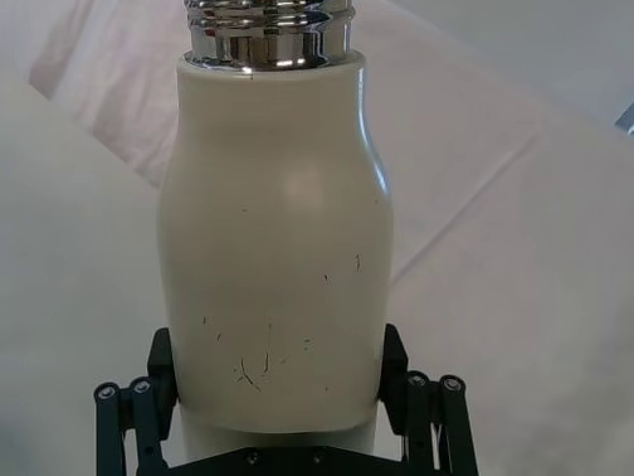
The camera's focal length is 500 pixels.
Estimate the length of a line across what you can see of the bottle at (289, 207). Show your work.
True size ≈ 6.3 cm
Opposite edges: (159, 213), (390, 204)
Apparent size = sqrt((390 - 159)^2 + (213 - 204)^2) = 231 px
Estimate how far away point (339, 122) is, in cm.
11.8
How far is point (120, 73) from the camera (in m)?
0.66
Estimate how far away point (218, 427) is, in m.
0.15
